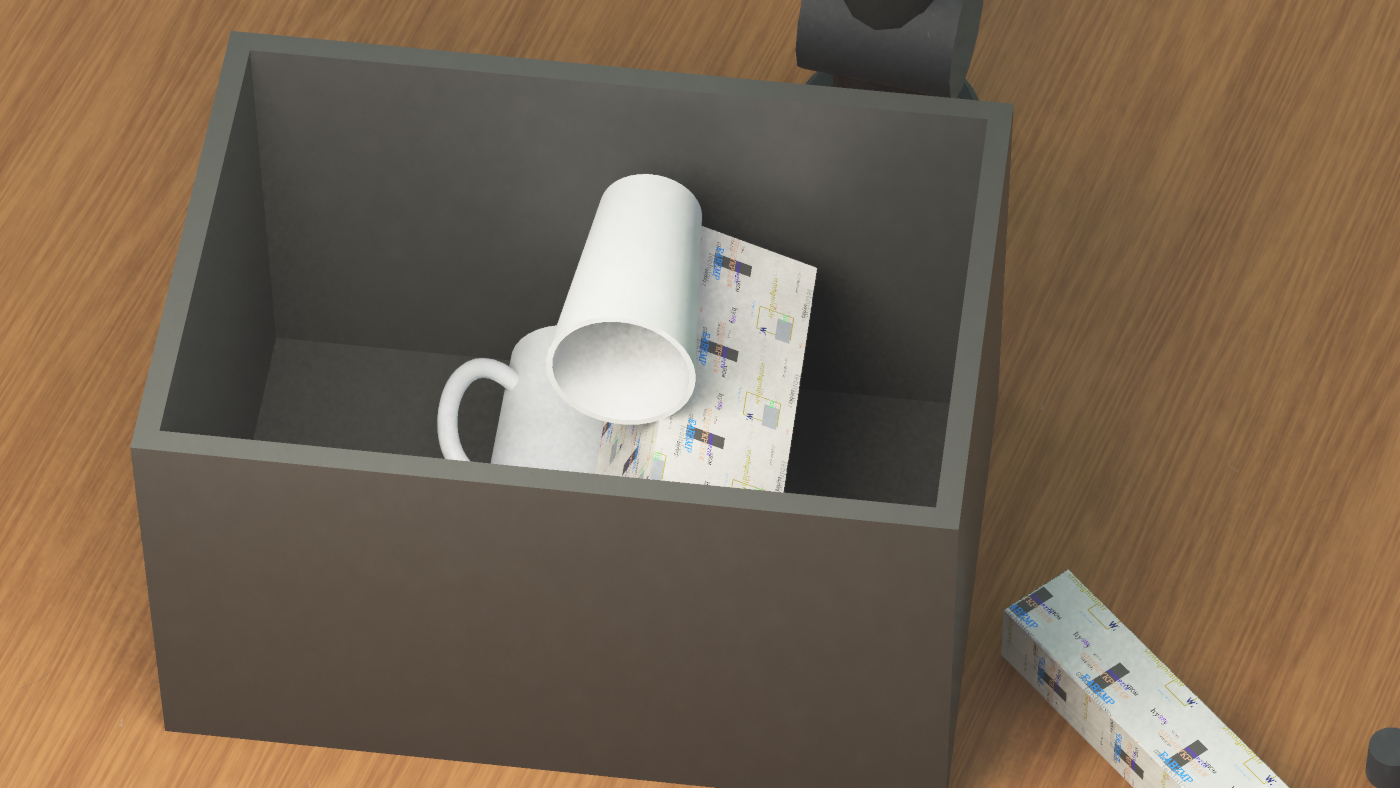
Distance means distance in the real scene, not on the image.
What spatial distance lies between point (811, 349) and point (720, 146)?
0.506 ft

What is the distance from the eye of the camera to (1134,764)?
2900 millimetres

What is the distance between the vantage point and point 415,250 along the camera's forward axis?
302.3 cm

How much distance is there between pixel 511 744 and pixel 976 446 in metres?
0.270

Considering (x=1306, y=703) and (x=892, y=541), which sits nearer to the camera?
(x=892, y=541)

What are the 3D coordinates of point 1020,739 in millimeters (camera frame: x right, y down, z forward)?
(155, 167, 2933)

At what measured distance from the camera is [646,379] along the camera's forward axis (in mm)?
2888

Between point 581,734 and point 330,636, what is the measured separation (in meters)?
0.132

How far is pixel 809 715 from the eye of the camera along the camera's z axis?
2.860m

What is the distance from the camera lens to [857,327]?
302.5cm

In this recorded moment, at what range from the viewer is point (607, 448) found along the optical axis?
9.682 ft

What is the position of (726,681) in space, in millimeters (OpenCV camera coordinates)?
(12, 135, 2848)

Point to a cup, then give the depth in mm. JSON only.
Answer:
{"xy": [632, 306], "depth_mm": 2833}

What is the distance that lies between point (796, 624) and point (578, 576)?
10.3 centimetres

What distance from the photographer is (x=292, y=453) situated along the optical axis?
2.765 m

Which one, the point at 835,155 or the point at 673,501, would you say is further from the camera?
the point at 835,155

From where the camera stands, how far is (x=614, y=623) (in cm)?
282.4
